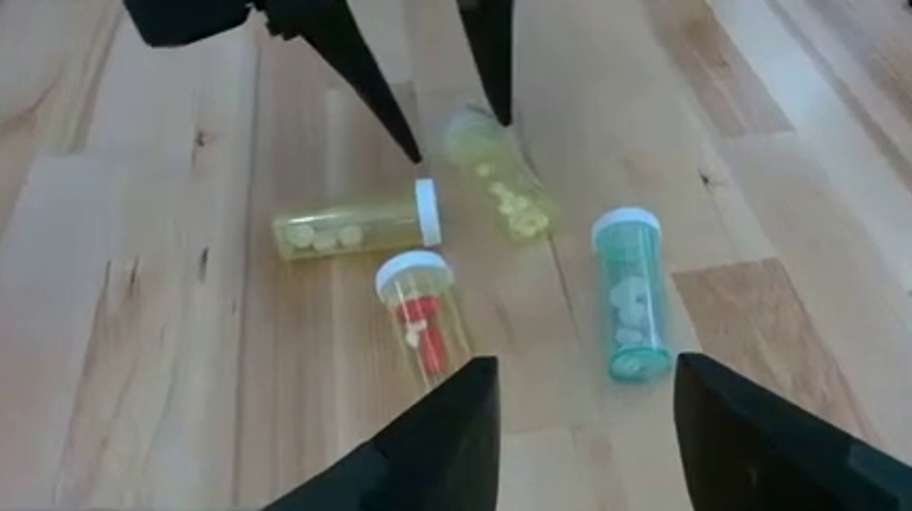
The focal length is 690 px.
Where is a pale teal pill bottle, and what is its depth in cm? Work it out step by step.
Pixel: (627, 235)
Endpoints: (625, 207), (637, 379)
Span in the image = √((637 − 625)² + (379 − 207)²) = 172 px
Physical span ≈ 6.5 cm
Distance from the camera = focal length × physical span / span in the image = 690 × 6.5 / 172 = 26.1 cm
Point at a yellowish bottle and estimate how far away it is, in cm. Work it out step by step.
Pixel: (386, 224)
Endpoints: (273, 228), (438, 211)
Span in the image = √((438 − 273)² + (228 − 211)²) = 166 px
Physical span ≈ 6.7 cm
Distance from the camera = focal length × physical span / span in the image = 690 × 6.7 / 166 = 27.8 cm
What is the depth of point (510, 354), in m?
0.248
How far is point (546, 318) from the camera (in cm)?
25.9
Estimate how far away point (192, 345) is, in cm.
24.7
